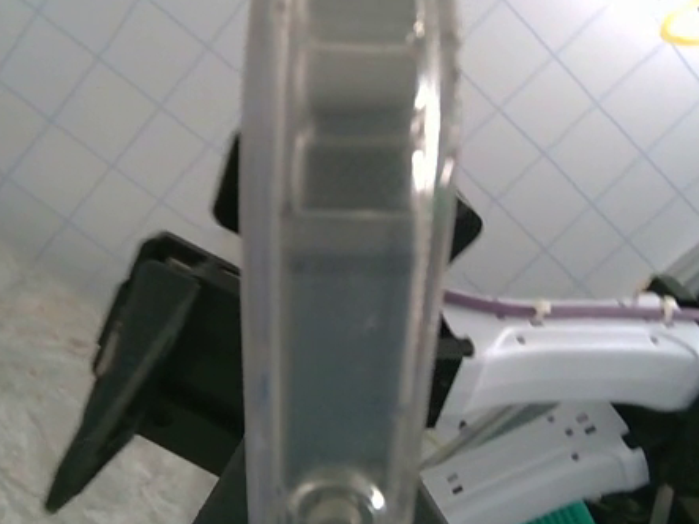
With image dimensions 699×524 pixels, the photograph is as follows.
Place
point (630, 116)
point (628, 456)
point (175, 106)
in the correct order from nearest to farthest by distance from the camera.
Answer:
point (628, 456), point (175, 106), point (630, 116)

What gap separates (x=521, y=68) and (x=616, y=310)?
0.34m

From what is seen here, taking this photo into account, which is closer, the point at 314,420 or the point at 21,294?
the point at 314,420

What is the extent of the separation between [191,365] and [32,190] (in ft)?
1.78

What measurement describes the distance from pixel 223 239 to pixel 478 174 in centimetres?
29.9

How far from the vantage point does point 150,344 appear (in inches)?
7.13

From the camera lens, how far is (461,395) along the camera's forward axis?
1.145 ft

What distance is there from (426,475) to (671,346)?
0.623 ft

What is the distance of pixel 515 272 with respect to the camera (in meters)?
0.77

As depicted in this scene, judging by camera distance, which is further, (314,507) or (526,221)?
(526,221)

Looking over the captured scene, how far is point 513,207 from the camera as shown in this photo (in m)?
0.73

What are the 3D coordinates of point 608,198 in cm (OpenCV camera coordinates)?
(29.9, -7.5, 73.2)

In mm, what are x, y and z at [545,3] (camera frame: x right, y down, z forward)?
(198, -262, 625)

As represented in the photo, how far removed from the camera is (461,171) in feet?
2.29

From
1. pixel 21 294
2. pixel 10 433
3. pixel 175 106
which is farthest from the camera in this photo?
pixel 175 106

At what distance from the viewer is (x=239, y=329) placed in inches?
8.42

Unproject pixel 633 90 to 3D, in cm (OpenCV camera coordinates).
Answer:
(30.6, -18.5, 67.6)

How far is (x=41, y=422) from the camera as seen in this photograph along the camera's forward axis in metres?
0.50

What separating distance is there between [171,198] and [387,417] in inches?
25.79

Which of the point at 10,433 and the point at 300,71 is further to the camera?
the point at 10,433

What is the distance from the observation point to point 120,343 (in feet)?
0.58

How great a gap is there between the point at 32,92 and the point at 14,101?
2.2 centimetres

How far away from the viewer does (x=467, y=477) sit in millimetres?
459
